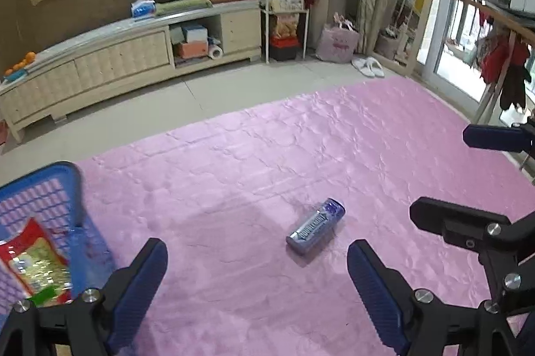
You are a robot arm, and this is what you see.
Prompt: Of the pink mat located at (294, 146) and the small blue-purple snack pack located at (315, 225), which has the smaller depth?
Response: small blue-purple snack pack

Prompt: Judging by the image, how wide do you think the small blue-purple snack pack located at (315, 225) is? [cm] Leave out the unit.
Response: 3.1

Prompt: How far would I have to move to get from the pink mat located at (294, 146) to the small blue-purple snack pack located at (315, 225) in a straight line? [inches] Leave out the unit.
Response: 6.2

